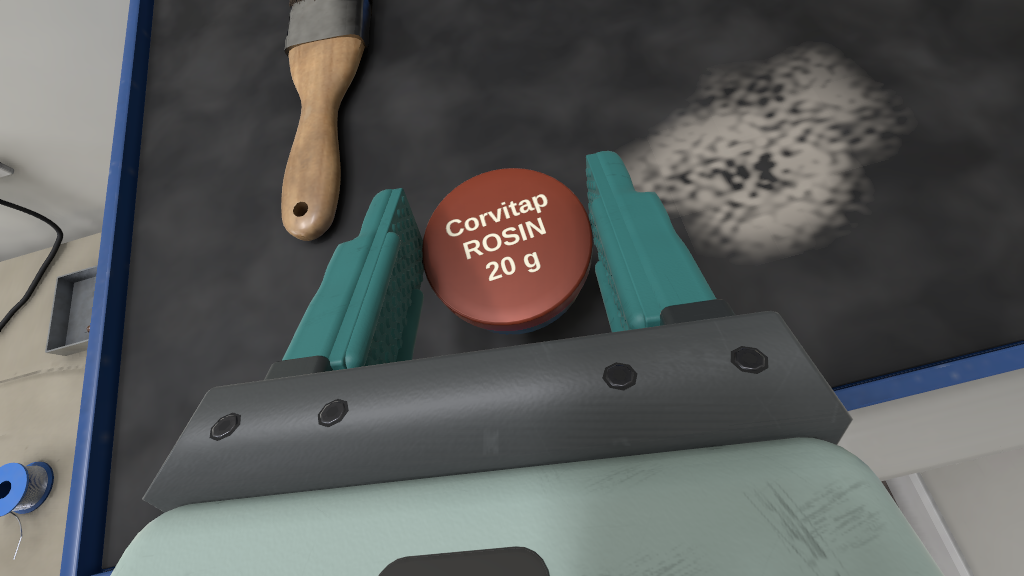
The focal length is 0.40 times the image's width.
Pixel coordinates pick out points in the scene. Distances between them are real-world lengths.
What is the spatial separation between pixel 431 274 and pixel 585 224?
0.182ft

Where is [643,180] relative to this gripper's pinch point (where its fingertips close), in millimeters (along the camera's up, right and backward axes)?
(26, 70, -68)

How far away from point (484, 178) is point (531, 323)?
0.188 ft

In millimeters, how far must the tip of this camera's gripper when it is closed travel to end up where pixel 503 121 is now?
114

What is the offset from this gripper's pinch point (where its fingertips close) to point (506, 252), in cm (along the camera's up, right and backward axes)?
(-1.6, 0.2, 0.3)

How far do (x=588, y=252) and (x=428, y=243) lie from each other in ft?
0.184

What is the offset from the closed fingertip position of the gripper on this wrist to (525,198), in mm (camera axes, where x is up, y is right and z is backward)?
(4, 9, -3)

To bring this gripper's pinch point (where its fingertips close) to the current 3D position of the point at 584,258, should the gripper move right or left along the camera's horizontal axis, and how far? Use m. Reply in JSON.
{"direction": "right", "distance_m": 0.028}

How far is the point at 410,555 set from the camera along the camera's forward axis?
0.048 metres

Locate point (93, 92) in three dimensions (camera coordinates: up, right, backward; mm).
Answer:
(208, -444, -460)

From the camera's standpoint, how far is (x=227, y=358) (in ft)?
0.720

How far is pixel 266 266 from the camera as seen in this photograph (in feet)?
0.769

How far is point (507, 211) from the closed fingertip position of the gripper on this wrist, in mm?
3

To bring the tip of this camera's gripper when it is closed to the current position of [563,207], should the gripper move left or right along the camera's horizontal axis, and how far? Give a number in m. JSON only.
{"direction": "right", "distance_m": 0.022}

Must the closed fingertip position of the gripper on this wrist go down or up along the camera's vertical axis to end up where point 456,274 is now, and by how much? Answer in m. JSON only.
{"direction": "down", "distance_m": 0.023}

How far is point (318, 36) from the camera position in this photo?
0.866 feet

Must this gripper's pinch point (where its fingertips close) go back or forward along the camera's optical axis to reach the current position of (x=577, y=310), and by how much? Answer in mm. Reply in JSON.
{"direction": "forward", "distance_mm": 51}

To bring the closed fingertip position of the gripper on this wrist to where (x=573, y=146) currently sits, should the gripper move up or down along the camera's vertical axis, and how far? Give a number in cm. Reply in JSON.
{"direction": "up", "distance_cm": 4.8}

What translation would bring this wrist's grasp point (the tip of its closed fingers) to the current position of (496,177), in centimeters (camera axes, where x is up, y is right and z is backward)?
(1.2, -0.2, -0.8)

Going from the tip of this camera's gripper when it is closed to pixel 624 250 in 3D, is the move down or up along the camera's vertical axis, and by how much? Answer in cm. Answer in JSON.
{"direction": "down", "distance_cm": 2.0}
